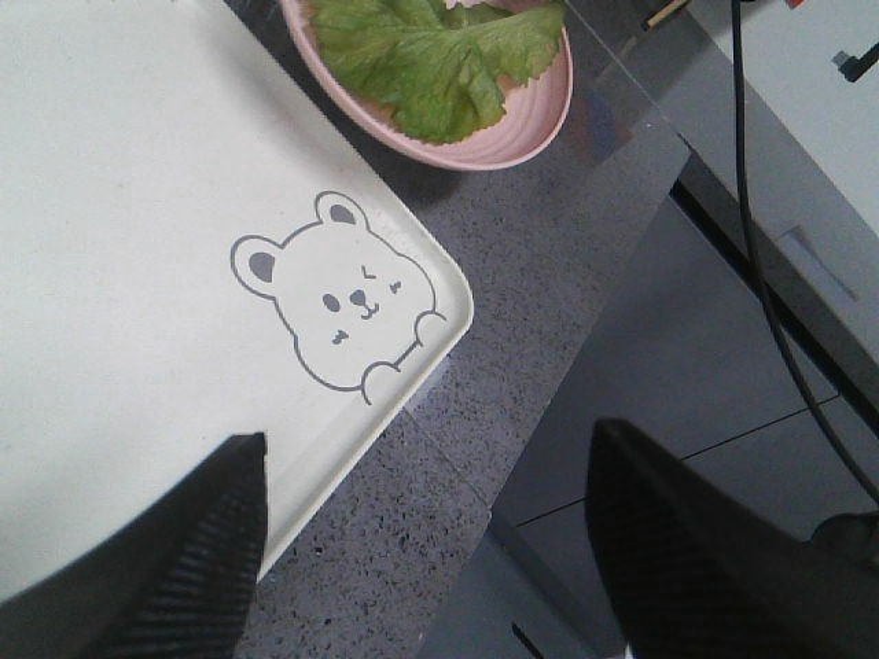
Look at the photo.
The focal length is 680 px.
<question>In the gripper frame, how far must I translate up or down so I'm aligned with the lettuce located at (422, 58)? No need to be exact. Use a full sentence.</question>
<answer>In the end effector's frame, the lettuce located at (422, 58)'s up/down displacement from the approach line is 6 cm up.</answer>
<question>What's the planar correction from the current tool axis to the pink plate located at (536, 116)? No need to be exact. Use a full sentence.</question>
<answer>The alignment correction needed for the pink plate located at (536, 116) in the end effector's frame is 8 cm to the right and 2 cm up.</answer>
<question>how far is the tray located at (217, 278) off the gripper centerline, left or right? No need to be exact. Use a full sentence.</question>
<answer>The left/right displacement of the tray located at (217, 278) relative to the tool tip is 9 cm to the left.</answer>
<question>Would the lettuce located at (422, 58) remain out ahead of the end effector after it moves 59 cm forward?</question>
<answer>nope</answer>
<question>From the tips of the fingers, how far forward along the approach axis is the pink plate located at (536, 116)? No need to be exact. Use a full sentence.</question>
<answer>In the pointing direction, the distance still to close between the jaws and the pink plate located at (536, 116) is 38 cm.</answer>
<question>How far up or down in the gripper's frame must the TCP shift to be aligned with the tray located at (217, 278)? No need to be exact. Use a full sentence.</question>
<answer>The up/down offset of the tray located at (217, 278) from the tool axis, in the end effector's frame, is 3 cm down.</answer>
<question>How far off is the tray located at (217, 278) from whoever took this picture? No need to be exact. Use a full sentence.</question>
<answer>The image puts the tray located at (217, 278) at a depth of 30 cm.</answer>
